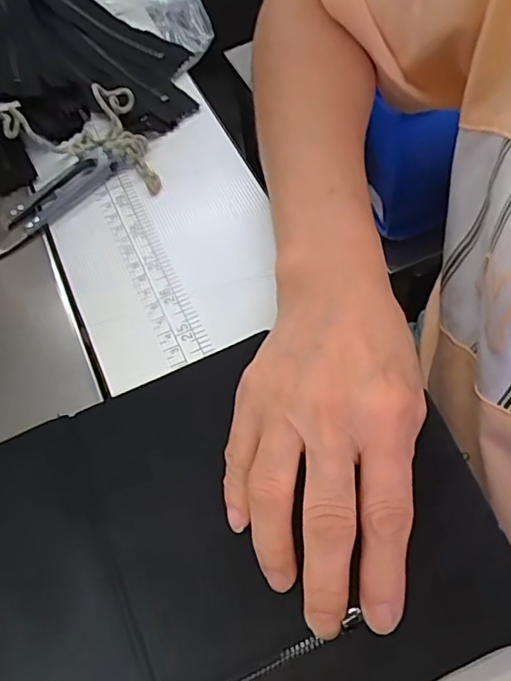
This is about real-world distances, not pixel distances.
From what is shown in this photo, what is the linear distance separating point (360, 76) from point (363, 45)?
0.016 metres

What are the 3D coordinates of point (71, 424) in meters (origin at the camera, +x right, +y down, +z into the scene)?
(-0.084, 0.039, 0.256)

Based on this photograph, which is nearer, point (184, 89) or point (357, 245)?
point (357, 245)

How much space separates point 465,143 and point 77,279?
0.715ft

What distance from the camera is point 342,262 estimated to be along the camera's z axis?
24.2cm

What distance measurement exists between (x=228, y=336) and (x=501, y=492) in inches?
6.77

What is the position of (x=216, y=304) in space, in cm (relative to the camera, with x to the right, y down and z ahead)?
(-2.0, -1.7, 28.8)

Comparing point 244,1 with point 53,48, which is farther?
point 244,1

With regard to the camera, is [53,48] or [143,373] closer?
[143,373]

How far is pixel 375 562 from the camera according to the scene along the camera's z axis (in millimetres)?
191

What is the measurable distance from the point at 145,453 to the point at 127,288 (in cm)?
9.3

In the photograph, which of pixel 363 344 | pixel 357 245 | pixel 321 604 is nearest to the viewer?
pixel 321 604

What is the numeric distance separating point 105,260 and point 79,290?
0.079 ft

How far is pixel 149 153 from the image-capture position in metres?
0.352

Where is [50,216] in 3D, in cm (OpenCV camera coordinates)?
(-11.5, -6.9, 32.7)

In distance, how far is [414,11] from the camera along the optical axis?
27.4 cm

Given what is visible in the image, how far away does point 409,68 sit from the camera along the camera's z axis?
0.993ft

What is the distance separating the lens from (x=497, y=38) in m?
0.253

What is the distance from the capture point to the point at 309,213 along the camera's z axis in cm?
25.9

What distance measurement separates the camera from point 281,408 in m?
0.201

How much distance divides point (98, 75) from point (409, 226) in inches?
13.90

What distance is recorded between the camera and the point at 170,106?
0.368 metres

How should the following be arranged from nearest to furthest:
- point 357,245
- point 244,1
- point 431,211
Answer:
point 357,245
point 431,211
point 244,1
